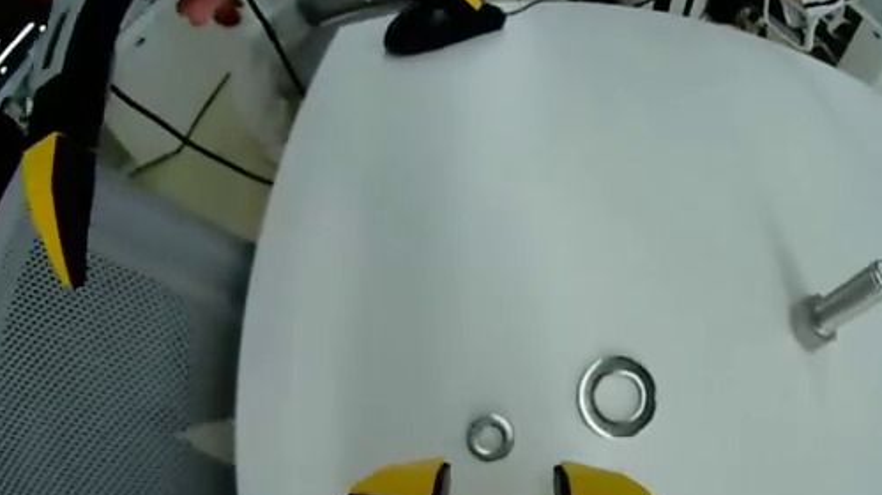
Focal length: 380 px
(1) In this image, is the small washer at pixel [494, 423] narrower than 3 centimeters?
1) No
2) Yes
Solution: 2) Yes
